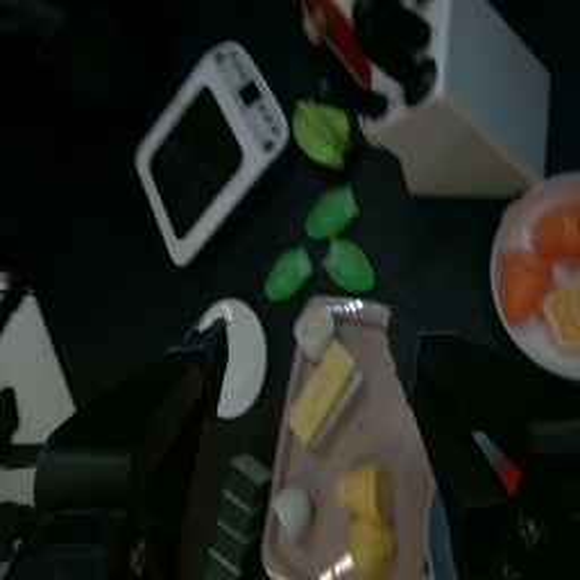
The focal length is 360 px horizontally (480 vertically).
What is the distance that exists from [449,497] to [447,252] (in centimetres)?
25.6

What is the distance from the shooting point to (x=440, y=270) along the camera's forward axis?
330 mm

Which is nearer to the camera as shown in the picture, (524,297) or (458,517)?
(458,517)

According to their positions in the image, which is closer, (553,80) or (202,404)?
(202,404)

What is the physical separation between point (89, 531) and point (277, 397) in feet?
1.06

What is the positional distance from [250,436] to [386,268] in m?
0.20

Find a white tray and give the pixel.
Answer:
(243, 368)

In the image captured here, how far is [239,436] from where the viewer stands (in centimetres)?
40.2

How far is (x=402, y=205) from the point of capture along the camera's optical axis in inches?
14.19

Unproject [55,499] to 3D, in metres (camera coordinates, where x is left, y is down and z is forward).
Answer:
(0.047, 0.032, 0.070)

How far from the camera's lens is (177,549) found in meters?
0.10

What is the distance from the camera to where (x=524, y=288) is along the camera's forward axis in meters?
0.29

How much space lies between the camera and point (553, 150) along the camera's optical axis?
303 mm

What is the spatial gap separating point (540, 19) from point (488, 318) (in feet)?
0.72

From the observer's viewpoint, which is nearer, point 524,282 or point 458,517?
point 458,517

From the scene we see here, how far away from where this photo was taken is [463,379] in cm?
9.3

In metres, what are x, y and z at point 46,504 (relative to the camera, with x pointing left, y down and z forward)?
(0.049, 0.032, 0.070)

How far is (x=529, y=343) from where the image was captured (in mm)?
286
